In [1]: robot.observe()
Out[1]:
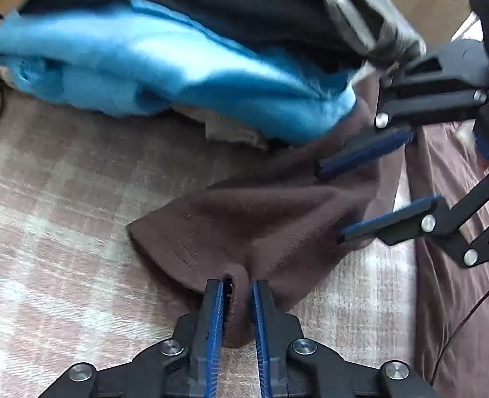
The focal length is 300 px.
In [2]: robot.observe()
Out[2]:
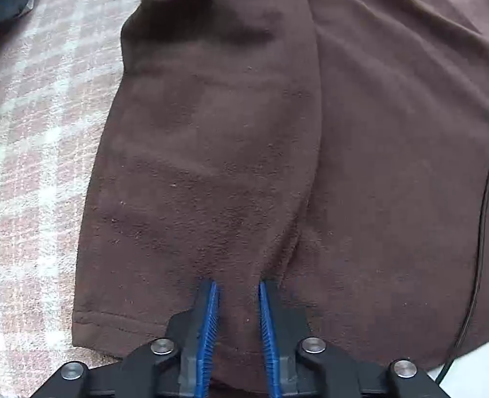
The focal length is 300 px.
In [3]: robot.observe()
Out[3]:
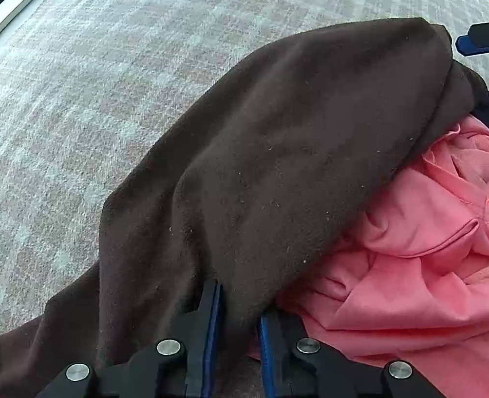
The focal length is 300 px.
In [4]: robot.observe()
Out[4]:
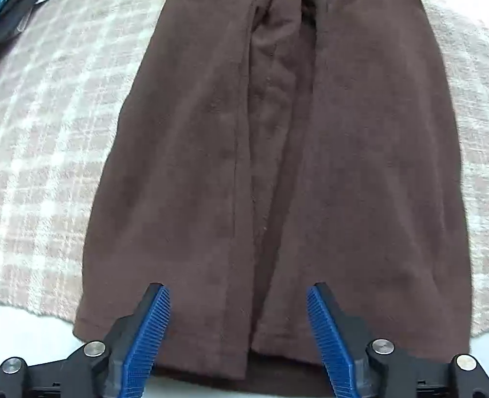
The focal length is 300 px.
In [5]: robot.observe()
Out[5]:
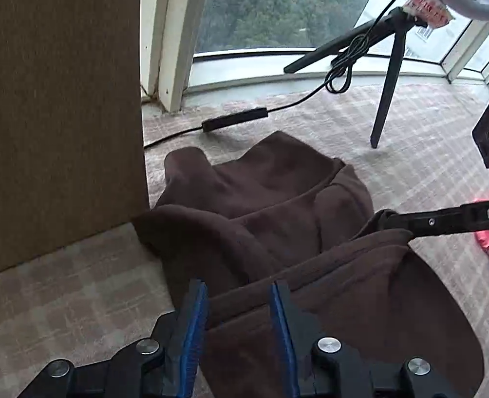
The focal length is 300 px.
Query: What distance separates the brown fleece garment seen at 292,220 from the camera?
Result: 25.3 centimeters from the camera.
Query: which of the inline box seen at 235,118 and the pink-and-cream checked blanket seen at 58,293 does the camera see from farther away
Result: the inline box
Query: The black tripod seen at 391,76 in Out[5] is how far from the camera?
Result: Around 30.9 centimeters.
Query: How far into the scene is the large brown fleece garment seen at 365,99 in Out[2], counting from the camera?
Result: Maybe 16.0 centimeters.
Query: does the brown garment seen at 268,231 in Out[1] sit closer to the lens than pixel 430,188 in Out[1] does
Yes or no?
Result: Yes
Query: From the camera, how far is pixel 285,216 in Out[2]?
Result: Around 12.8 centimeters.
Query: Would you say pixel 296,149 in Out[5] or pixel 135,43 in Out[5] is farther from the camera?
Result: Pixel 296,149 in Out[5] sits farther back.
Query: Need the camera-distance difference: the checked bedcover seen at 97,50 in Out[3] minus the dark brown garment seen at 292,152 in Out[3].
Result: 6.9 centimeters farther.
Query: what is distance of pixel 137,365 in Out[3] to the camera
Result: It's roughly 6.9 centimeters from the lens.
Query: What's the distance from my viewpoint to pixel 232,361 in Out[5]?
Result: 17.8 centimeters or so.
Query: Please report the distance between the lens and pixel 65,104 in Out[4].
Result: I'd estimate 19.1 centimeters.
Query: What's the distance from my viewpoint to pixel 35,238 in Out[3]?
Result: Approximately 15.7 centimeters.
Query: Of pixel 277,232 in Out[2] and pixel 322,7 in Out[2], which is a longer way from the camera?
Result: Pixel 322,7 in Out[2], it's more distant.
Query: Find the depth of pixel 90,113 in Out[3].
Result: I'd say 18.7 centimeters.
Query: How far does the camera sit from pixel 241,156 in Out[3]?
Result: Close to 14.4 centimeters.
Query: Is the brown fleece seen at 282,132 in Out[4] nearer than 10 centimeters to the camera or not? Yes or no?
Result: No
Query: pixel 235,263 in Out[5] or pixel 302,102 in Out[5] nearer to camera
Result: That's pixel 235,263 in Out[5].
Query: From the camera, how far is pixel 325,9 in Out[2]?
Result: 18.3 centimeters or so.
